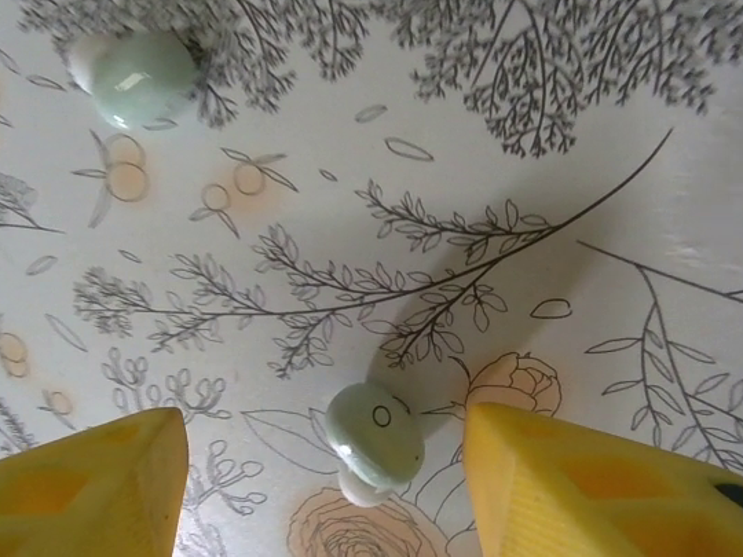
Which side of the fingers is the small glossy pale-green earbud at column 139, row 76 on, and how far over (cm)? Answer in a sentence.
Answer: Taken left-right from the claw, the small glossy pale-green earbud at column 139, row 76 is located 3.4 centimeters left.
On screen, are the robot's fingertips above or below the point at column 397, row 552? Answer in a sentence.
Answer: The robot's fingertips appear above the point at column 397, row 552 in the image.
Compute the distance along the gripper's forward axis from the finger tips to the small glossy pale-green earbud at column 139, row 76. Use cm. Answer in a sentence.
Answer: The axial distance from the jaws to the small glossy pale-green earbud at column 139, row 76 is 3.2 centimeters.
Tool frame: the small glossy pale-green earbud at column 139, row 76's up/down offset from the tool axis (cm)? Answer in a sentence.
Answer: Viewed through the wrist-mounted camera, the small glossy pale-green earbud at column 139, row 76 is displaced vertically from the gripper's boresight by 5.5 centimeters up.
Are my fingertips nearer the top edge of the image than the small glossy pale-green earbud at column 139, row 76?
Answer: No.
